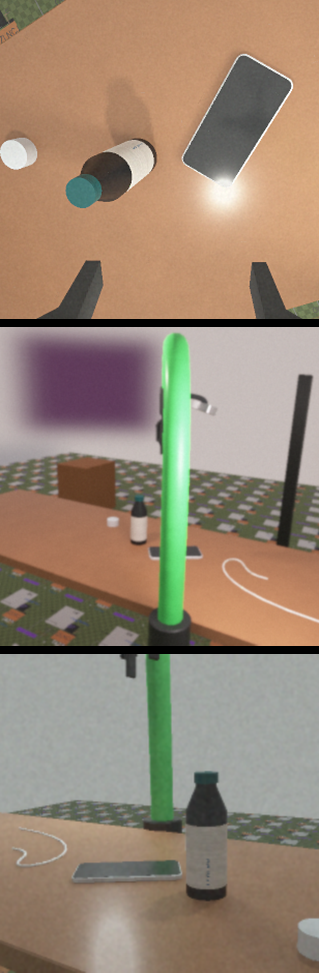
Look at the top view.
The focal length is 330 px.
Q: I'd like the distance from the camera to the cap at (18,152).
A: 19.2 in
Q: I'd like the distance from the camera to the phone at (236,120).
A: 15.9 in
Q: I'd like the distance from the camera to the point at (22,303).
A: 23.0 in
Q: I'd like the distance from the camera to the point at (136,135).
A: 18.0 in
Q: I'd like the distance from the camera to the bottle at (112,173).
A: 13.4 in
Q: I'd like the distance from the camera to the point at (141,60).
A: 17.0 in
